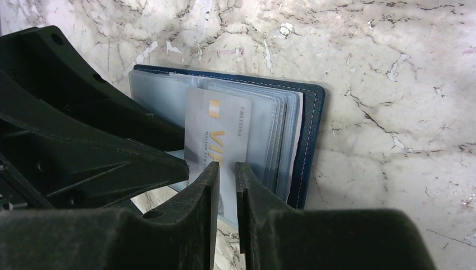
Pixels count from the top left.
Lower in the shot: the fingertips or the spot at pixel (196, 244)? The spot at pixel (196, 244) is lower in the shot.
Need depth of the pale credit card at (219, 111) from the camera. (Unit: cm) Along the camera's viewing axis, the pale credit card at (219, 111) is 15.5 cm out.
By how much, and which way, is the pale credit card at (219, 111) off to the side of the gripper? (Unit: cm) The TCP must translate sideways to align with the pale credit card at (219, 111), by 0.6 cm to the left.
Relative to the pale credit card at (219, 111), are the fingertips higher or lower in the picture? The fingertips are lower in the picture.
